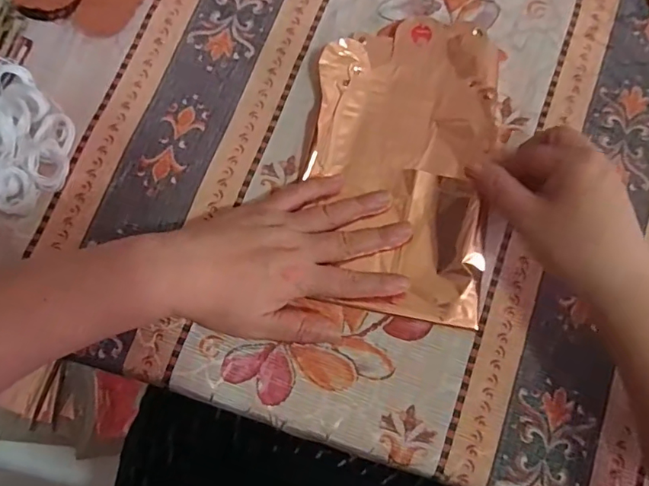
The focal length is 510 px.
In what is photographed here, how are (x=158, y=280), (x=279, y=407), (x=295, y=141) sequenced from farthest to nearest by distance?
1. (x=295, y=141)
2. (x=279, y=407)
3. (x=158, y=280)

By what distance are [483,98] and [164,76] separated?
24.0cm

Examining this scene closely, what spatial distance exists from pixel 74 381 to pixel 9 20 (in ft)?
2.501

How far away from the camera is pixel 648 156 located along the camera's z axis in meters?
0.385

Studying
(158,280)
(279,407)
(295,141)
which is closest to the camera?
(158,280)

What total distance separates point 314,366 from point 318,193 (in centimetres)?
12.2

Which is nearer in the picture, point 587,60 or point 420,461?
point 420,461

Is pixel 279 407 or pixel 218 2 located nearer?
pixel 279 407

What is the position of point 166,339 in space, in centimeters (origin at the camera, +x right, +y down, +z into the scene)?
(-10.8, 6.6, 34.1)

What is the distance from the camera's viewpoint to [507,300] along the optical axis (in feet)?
1.170

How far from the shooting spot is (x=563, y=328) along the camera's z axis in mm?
353

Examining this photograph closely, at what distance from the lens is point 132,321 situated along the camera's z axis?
29.9 centimetres

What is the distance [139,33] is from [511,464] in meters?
0.412

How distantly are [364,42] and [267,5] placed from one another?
8.6cm

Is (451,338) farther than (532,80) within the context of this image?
No

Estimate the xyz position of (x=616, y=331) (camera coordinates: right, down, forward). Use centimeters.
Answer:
(16.4, 5.0, 28.7)

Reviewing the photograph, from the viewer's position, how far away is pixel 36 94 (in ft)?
1.200

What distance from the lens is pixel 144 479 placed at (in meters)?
0.477

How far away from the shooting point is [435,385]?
1.120 feet

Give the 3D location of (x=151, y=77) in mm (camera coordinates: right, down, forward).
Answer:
(-133, -127, 390)

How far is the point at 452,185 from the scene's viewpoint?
368 mm

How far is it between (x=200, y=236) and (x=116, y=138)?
0.389 ft

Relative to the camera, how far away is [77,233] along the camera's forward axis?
356mm
